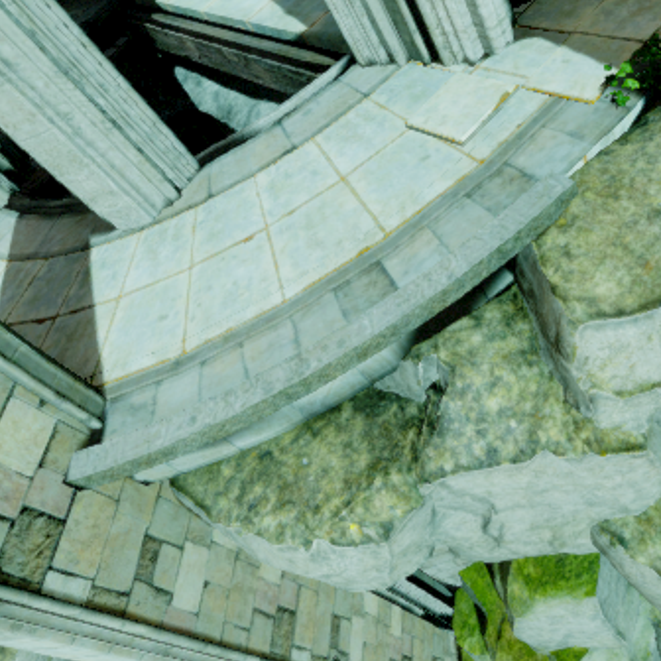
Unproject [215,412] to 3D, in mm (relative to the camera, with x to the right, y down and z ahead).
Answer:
(-795, 577, 4906)

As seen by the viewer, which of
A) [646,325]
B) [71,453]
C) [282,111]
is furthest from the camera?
[282,111]

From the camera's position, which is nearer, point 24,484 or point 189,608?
point 24,484

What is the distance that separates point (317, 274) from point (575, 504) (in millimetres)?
2772

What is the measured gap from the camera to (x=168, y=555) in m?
6.10

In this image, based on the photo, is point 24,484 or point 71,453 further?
point 71,453

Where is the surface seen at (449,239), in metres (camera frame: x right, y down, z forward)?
(0.95, -0.73, 4.80)

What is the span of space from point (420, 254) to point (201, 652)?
4155mm

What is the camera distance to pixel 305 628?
7.66 meters

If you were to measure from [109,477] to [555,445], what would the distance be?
338 centimetres

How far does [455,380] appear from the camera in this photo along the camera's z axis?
15.9 feet

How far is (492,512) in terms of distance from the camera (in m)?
5.00

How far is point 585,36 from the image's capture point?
529 cm

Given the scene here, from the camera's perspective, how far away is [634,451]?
13.6 ft

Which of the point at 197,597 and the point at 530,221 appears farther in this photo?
the point at 197,597

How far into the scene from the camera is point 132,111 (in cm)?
668

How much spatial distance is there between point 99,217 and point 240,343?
3.50m

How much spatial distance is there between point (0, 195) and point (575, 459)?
836 cm

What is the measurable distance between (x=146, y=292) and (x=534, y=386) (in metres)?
3.85

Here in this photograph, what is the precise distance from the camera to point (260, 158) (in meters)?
6.88

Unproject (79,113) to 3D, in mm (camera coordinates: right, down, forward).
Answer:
(-2314, -2096, 6306)

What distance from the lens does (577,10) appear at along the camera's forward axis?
560cm

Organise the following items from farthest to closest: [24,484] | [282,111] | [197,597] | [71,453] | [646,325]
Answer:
[282,111]
[197,597]
[71,453]
[24,484]
[646,325]
